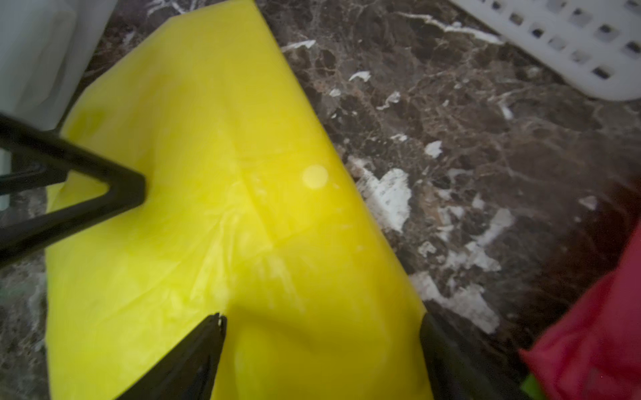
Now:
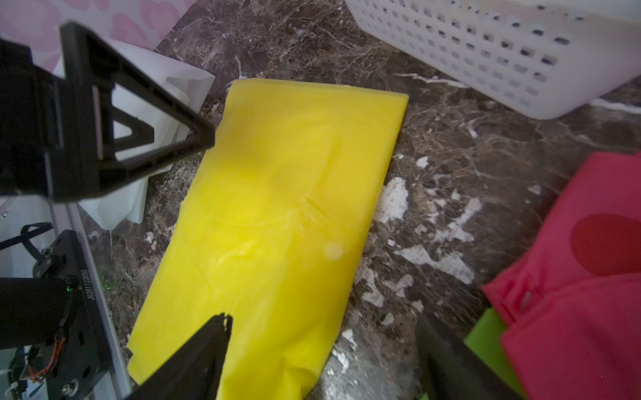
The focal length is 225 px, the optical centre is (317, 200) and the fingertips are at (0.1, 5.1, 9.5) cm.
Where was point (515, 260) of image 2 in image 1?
[564, 309]
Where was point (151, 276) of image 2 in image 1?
[25, 292]
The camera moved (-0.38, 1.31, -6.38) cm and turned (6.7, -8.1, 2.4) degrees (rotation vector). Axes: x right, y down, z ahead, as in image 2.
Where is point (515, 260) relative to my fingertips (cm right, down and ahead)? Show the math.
Same point in image 1: (564, 309)
Lens distortion: small
Without the rotation = (564, 309) rotated by (-6.7, 8.1, -2.4) degrees = (679, 357)
Parallax in x = 679 - 515 = 164 px
Pixels from centre = 679 - 317 = 362 px
Depth = (focal length × move right - pixels from centre × move ahead) / parallax = (225 × (-0.38) - 362 × (-6.38)) / 164 = (-85.5 - (-2309.56)) / 164 = 2224.06 / 164 = 13.6 cm
Right of the camera ≈ 12.1 cm
Down from the camera ≈ 3.4 cm
From the fingertips = (right, down, depth) - fingertips = (12.1, 3.4, 13.6) - (0.1, 5.1, 9.5) = (12.0, -1.7, 4.1) cm
Between the fingers? no
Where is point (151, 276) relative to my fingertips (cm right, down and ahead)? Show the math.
Same point in image 1: (25, 292)
Lens distortion: small
Without the rotation = (25, 292) rotated by (-6.7, 8.1, -2.4) degrees = (89, 318)
Parallax in x = 89 - 151 = -62 px
Pixels from centre = 89 - 317 = -228 px
Depth = (focal length × move right - pixels from centre × move ahead) / parallax = (225 × (-0.38) - (-228) × (-6.38)) / (-62) = (-85.5 - 1454.64) / (-62) = -1540.14 / (-62) = 24.8 cm
Right of the camera ≈ -18.3 cm
Down from the camera ≈ 7.9 cm
From the fingertips = (right, down, depth) - fingertips = (-18.3, 7.9, 24.8) - (0.1, 5.1, 9.5) = (-18.4, 2.8, 15.3) cm
Between the fingers? no
